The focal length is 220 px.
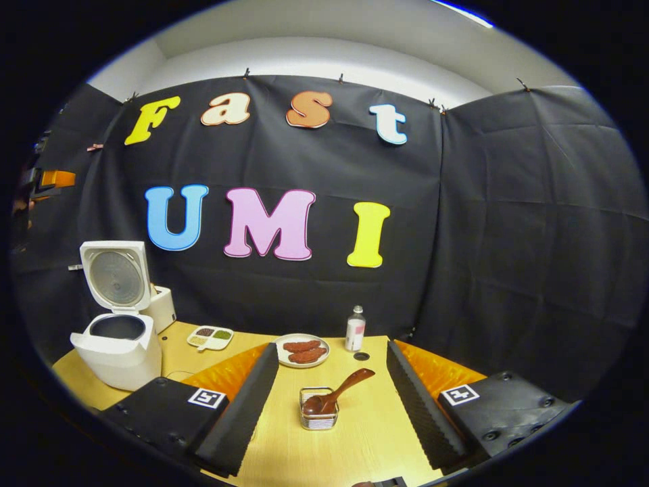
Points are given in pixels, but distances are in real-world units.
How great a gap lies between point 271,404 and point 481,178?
1164 mm

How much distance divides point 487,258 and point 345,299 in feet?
2.02

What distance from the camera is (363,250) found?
876 mm

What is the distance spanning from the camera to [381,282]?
2.934ft

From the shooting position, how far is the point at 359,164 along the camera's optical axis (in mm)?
871

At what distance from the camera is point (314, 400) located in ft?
1.10

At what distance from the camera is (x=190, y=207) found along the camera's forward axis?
2.569ft

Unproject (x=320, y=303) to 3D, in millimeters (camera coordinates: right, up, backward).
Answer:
(-19, -280, -865)

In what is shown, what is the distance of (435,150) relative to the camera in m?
0.93

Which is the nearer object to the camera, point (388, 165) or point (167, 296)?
point (167, 296)

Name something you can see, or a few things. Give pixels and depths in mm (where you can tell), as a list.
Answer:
- wooden table [370, 433]
- cooker [117, 355]
- wooden spoon [361, 376]: 323 mm
- white box [162, 308]: 640 mm
- small bottle [355, 329]: 633 mm
- small wire chopstick holder [318, 419]

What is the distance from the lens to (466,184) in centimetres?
80.1

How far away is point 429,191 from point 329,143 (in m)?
0.53

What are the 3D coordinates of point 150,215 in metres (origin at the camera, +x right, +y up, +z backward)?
(-0.809, 0.151, -0.751)

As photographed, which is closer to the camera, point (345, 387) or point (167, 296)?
point (345, 387)

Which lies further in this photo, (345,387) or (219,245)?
(219,245)

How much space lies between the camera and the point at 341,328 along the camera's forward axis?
88.2 cm

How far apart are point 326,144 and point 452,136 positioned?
0.70m
